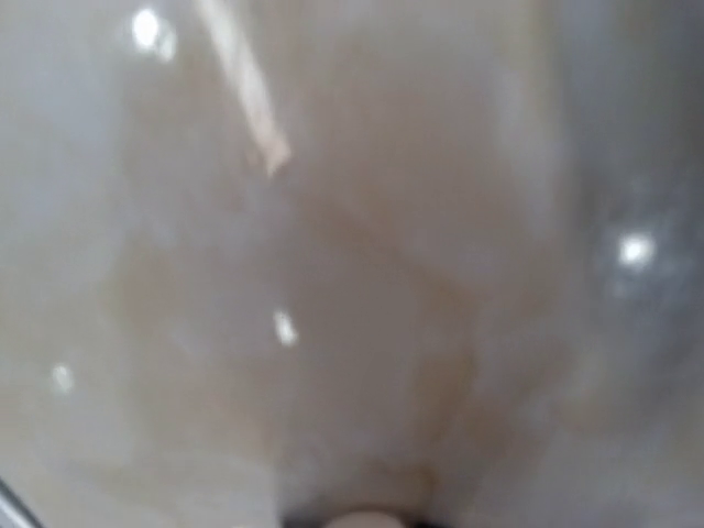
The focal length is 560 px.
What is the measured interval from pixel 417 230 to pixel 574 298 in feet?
0.069

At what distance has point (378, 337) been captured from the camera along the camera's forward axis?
71mm

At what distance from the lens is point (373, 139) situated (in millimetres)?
59

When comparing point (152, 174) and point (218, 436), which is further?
point (218, 436)

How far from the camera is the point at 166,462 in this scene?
9.0cm

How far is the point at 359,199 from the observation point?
63 mm

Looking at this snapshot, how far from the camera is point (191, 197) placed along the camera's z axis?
0.215 feet

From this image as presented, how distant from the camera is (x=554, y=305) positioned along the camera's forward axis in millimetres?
66

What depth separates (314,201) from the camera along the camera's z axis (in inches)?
2.51

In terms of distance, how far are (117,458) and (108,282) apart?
1.49 inches

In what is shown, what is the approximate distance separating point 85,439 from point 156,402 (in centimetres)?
2.1

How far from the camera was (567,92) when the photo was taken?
2.12 inches

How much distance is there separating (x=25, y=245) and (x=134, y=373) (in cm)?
2.5

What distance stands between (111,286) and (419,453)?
50 millimetres

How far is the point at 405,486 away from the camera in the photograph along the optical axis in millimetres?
85

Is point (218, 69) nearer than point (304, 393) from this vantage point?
Yes

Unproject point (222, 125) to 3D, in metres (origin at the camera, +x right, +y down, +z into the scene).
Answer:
(-0.014, -0.015, 0.061)

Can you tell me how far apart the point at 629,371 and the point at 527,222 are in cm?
2.7

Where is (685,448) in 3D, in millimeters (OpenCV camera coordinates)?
(51, 27, 74)

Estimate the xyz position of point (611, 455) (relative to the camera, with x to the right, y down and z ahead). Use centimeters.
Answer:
(3.9, 2.8, 7.6)
